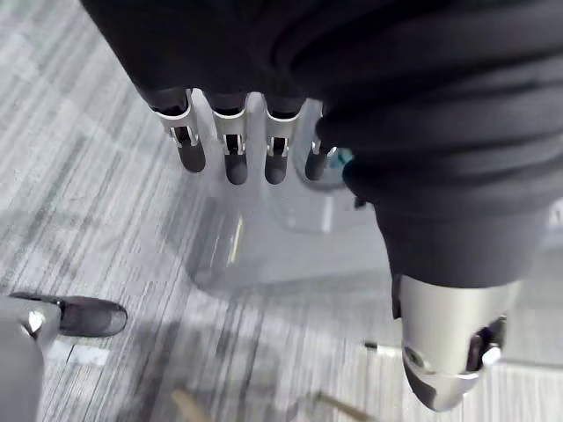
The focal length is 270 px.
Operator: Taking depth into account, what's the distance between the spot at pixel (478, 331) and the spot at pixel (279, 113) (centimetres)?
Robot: Best guess: 12.2 centimetres.
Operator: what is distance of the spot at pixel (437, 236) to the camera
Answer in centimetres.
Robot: Close to 7.9 centimetres.
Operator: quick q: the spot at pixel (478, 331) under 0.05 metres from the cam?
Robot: no
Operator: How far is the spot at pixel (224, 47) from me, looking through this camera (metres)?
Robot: It's about 0.065 metres away.
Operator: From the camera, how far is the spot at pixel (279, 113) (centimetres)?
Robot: It's 12.4 centimetres away.
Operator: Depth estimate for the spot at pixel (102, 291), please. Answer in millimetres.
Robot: Around 496 millimetres.
